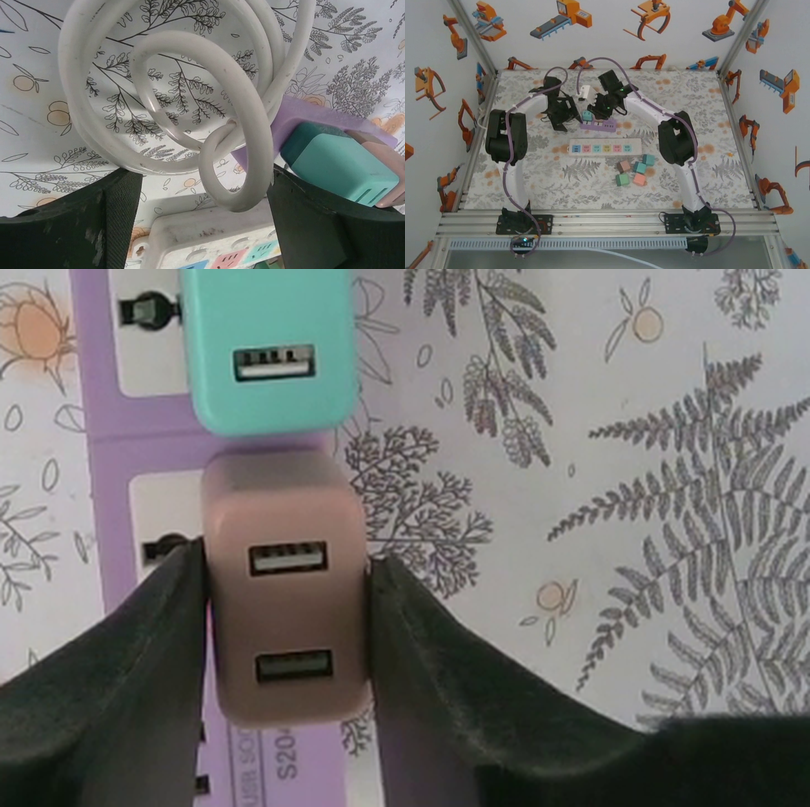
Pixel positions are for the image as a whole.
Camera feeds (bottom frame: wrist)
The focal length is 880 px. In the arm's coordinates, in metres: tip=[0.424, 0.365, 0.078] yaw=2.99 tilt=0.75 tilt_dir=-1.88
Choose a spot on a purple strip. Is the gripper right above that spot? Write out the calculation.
Purple strip: at (141, 307)
Going straight down, the gripper lands at: (289, 571)
Error right in the image: about -0.025 m
Error up in the image: about 0.046 m
Image right, in the arm's axes = (cos(yaw), sin(yaw)) = (cos(2.99), sin(2.99)) = (-0.989, 0.151)
Image up, in the arm's axes = (-sin(yaw), cos(yaw)) = (-0.151, -0.989)
Move = error right * image right + error up * image up = -0.025 * (-0.989, 0.151) + 0.046 * (-0.151, -0.989) = (0.018, -0.049) m
Goal = tip + move = (0.424, 0.365) + (0.018, -0.049) = (0.442, 0.316) m
Distance to move = sqrt(0.018^2 + (-0.049)^2) = 0.052 m
Lined up (within 0.02 m)? 0.052 >= 0.02, so no
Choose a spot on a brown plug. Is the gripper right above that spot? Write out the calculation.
Brown plug: at (285, 624)
Going straight down, the gripper lands at: (289, 571)
Error right in the image: about -0.002 m
Error up in the image: about -0.005 m
Image right, in the arm's axes = (cos(yaw), sin(yaw)) = (cos(2.99), sin(2.99)) = (-0.989, 0.151)
Image up, in the arm's axes = (-sin(yaw), cos(yaw)) = (-0.151, -0.989)
Move = error right * image right + error up * image up = -0.002 * (-0.989, 0.151) + (-0.005) * (-0.151, -0.989) = (0.003, 0.005) m
Goal = tip + move = (0.424, 0.365) + (0.003, 0.005) = (0.427, 0.370) m
Distance to move = sqrt(0.003^2 + 0.005^2) = 0.006 m
Lined up (within 0.02 m)? 0.006 < 0.02, so yes
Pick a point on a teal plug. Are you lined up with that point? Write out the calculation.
Teal plug: at (267, 298)
Going straight down, the gripper lands at: (289, 571)
Error right in the image: about -0.005 m
Error up in the image: about 0.046 m
Image right, in the arm's axes = (cos(yaw), sin(yaw)) = (cos(2.99), sin(2.99)) = (-0.989, 0.151)
Image up, in the arm's axes = (-sin(yaw), cos(yaw)) = (-0.151, -0.989)
Move = error right * image right + error up * image up = -0.005 * (-0.989, 0.151) + 0.046 * (-0.151, -0.989) = (-0.002, -0.046) m
Goal = tip + move = (0.424, 0.365) + (-0.002, -0.046) = (0.422, 0.319) m
Distance to move = sqrt((-0.002)^2 + (-0.046)^2) = 0.046 m
Lined up (within 0.02 m)? 0.046 >= 0.02, so no
